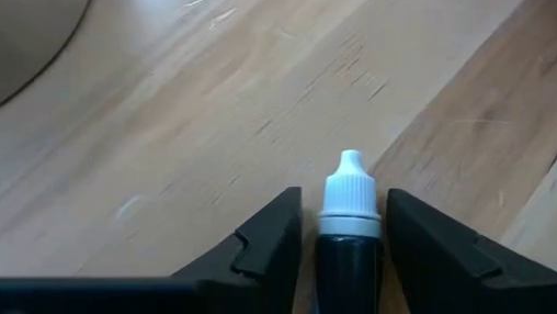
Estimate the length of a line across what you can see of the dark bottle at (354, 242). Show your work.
Real size ≈ 1.8 cm
Edges: (316, 242), (382, 242)
Apparent size = 382 − 316 = 66 px
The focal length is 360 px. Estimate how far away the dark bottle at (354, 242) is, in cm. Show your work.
Depth = focal length × real size / apparent size = 360 × 1.8 / 66 = 9.8 cm
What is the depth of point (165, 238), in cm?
10.6
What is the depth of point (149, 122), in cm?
11.6
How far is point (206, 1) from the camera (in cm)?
13.0
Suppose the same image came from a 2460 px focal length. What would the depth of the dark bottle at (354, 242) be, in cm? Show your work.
Depth = focal length × real size / apparent size = 2460 × 1.8 / 66 = 67.1 cm
